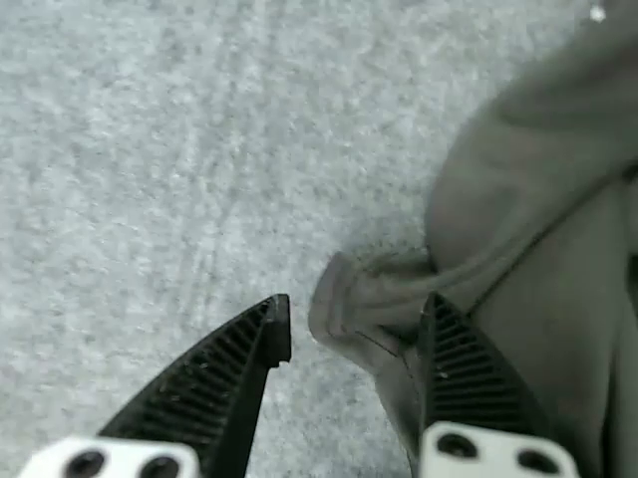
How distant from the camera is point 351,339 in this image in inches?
6.40

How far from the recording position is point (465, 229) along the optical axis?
0.520 feet

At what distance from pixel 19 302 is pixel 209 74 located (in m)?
0.115

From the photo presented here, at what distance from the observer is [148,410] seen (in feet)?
0.281

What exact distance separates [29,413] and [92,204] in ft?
0.295

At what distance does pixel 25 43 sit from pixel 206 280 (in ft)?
0.360

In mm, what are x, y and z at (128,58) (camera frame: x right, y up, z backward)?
(-65, 64, -165)

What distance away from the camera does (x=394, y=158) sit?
6.46 inches

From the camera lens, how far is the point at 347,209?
167 millimetres

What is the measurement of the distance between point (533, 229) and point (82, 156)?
0.163 meters

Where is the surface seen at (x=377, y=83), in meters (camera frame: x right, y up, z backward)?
(0.025, 0.054, -0.162)

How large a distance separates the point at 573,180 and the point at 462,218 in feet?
0.120

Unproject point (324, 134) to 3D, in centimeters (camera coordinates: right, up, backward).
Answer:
(0.6, 3.6, -16.4)

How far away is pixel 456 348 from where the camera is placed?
0.335 feet

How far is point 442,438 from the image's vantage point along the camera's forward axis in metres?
0.074

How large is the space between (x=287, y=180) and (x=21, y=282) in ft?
0.364

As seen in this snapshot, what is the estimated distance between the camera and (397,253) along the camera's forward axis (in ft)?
0.542

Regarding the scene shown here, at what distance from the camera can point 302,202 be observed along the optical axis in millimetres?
167
